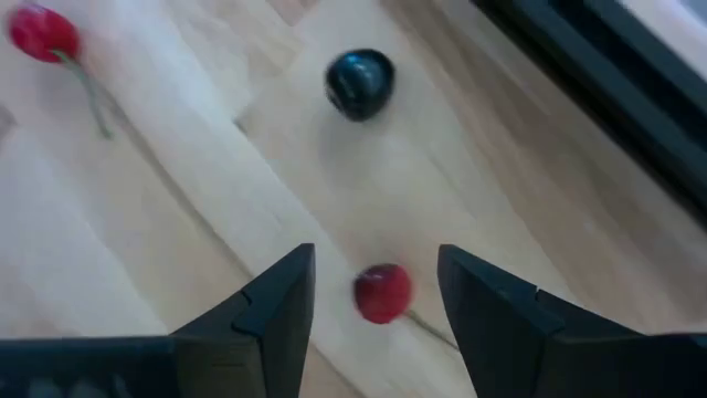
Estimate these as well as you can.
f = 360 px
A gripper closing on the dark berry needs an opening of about 0.023 m.
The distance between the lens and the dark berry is 0.120 m.
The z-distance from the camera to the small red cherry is 0.126 m.
